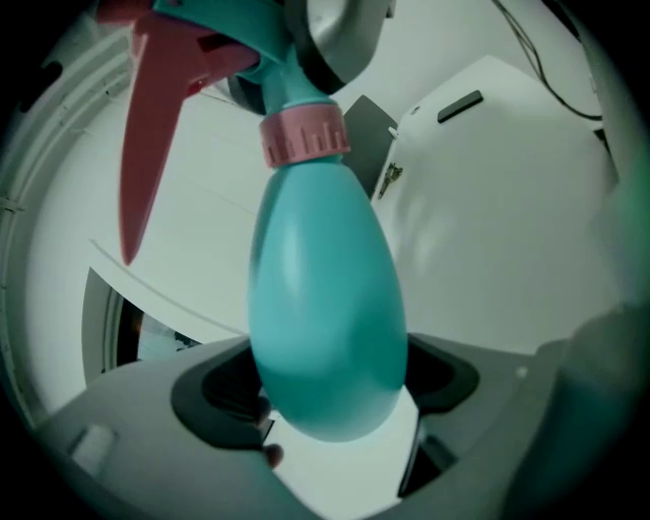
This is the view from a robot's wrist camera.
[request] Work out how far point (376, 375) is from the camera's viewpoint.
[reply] 6 cm
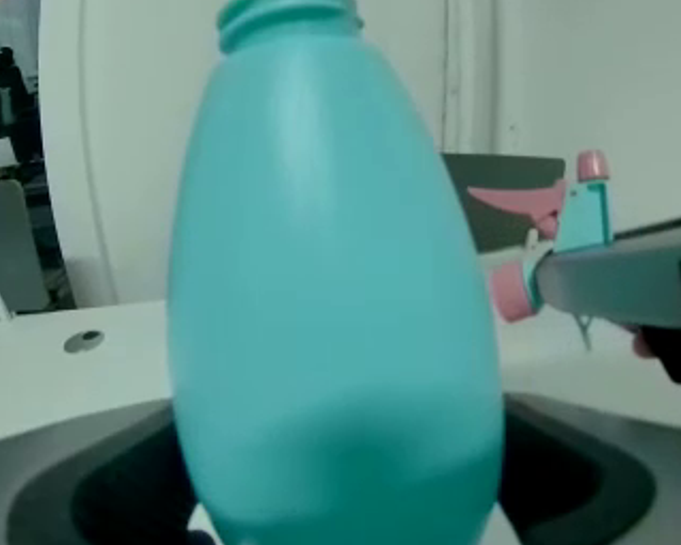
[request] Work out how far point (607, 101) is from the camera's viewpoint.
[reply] 60 cm
